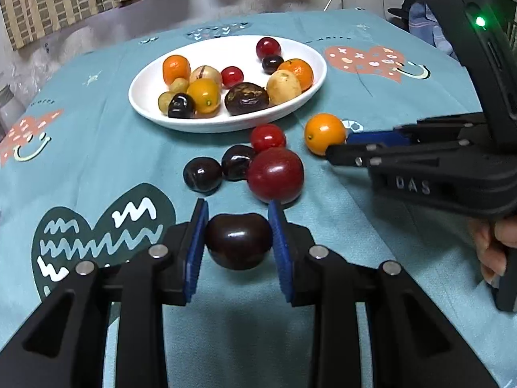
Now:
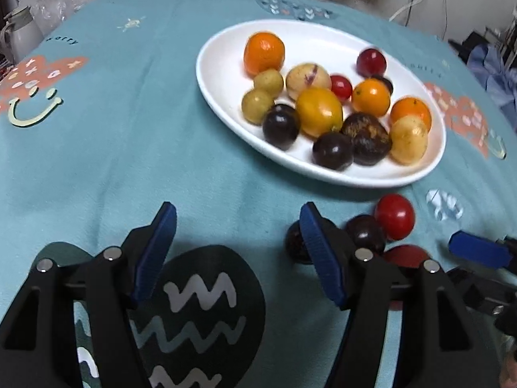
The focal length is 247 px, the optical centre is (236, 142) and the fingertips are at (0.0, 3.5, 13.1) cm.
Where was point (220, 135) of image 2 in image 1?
[148, 127]
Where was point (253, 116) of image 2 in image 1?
[163, 108]
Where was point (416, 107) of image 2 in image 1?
[292, 65]
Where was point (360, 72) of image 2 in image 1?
[259, 60]
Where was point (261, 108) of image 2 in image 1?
[166, 102]
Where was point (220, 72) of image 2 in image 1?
[148, 91]
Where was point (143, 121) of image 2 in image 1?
[102, 133]
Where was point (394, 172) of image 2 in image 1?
[268, 111]
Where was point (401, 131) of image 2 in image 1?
[271, 83]
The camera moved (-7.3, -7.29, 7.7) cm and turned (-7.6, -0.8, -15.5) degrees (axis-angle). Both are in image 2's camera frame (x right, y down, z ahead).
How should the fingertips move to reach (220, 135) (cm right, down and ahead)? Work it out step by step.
Same point in image 1: (148, 127)
Lens distortion: small
With the camera's turn undone = (148, 127) rotated by (7.6, 0.8, 15.5) degrees = (162, 71)
Parallax in y = 71 - 135 = -64 px
Pixels from centre = 71 - 142 = -71 px
Depth = (focal length × move down - pixels from centre × move ahead) / parallax = (247 × (-7.29) - (-71) × 7.7) / (-64) = (-1800.63 - (-546.7)) / (-64) = -1253.93 / (-64) = 19.6 cm
Right of the camera = (x - centre x) × depth / focal length = (220 - 236) × 19.6 / 247 = -1.3 cm
Down from the camera = (y - centre y) × depth / focal length = (135 - 142) × 19.6 / 247 = -0.6 cm
From the fingertips = (right, down, depth) - fingertips = (-1.3, -0.6, 19.6) - (0.0, 3.5, 13.1) = (-1.3, -4.1, 6.5) cm
Is that point where the fingertips would close? no
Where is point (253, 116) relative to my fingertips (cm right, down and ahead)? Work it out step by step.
Same point in image 1: (163, 108)
Lens distortion: small
With the camera's turn undone = (163, 108) rotated by (7.6, 0.8, 15.5) degrees = (181, 56)
Parallax in x = 181 - 253 = -72 px
Pixels from centre = 181 - 236 = -55 px
Depth = (focal length × move right - pixels from centre × move ahead) / parallax = (247 × (-7.3) - (-55) × 7.7) / (-72) = (-1803.1 - (-423.5)) / (-72) = -1379.6 / (-72) = 19.2 cm
Right of the camera = (x - centre x) × depth / focal length = (253 - 236) × 19.2 / 247 = 1.3 cm
Down from the camera = (y - centre y) × depth / focal length = (116 - 142) × 19.2 / 247 = -2.0 cm
From the fingertips = (right, down, depth) - fingertips = (1.3, -2.0, 19.2) - (0.0, 3.5, 13.1) = (1.3, -5.5, 6.1) cm
Is that point where the fingertips would close? no
